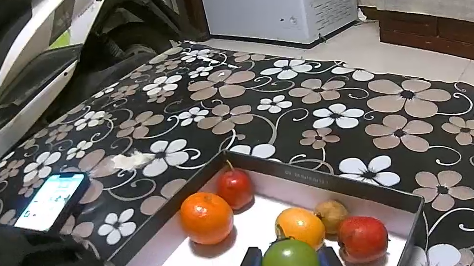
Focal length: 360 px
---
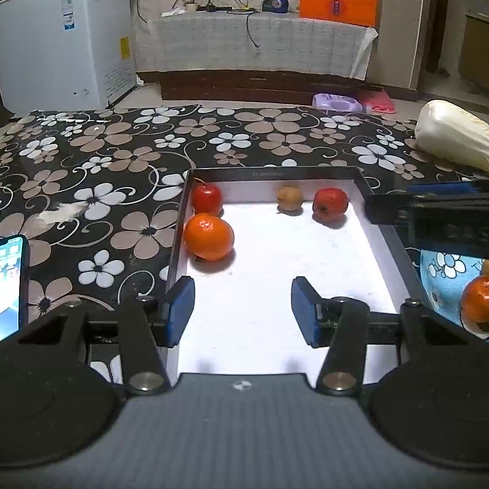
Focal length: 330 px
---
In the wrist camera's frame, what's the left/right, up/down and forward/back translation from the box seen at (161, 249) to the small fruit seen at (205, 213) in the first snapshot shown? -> 3.8 centimetres to the right, 3.0 centimetres up, 0.7 centimetres back
